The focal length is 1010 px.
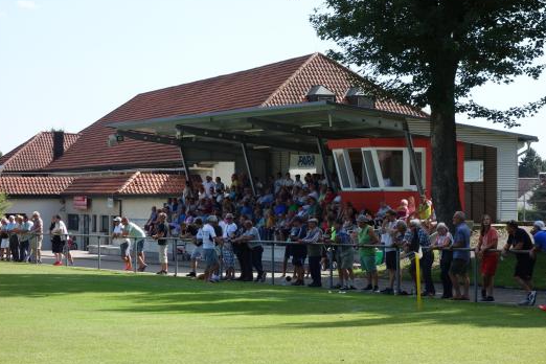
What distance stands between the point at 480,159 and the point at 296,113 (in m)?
13.3

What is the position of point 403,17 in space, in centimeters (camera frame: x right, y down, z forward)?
(344, -435, 2668)

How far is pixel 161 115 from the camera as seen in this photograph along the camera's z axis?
2249 inches

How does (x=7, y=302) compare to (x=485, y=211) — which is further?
(x=485, y=211)

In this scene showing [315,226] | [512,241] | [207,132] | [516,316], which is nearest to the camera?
[516,316]

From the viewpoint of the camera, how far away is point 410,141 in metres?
32.3

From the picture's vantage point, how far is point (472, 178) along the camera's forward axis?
4200 centimetres

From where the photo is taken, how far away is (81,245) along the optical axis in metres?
37.8

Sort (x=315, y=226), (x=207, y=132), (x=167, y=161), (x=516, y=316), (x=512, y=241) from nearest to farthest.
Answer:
(x=516, y=316), (x=512, y=241), (x=315, y=226), (x=207, y=132), (x=167, y=161)

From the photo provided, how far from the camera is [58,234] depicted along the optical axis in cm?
3416

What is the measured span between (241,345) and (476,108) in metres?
17.1

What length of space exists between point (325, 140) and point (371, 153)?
8.63 feet

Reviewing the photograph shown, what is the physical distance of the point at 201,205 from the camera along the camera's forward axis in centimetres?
3650

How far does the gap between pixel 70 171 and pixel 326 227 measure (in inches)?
1470

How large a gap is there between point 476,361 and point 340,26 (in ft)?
56.4

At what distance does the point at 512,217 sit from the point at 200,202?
13.4 m

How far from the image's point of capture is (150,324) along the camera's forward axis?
14933 mm

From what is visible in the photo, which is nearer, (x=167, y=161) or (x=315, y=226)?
(x=315, y=226)

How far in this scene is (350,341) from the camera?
12753mm

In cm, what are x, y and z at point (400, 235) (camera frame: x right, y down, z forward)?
(275, 116, 2186)

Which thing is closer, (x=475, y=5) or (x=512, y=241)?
(x=512, y=241)

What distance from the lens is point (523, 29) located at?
27174mm

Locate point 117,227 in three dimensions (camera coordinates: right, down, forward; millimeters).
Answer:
(-5032, 1474, 32832)
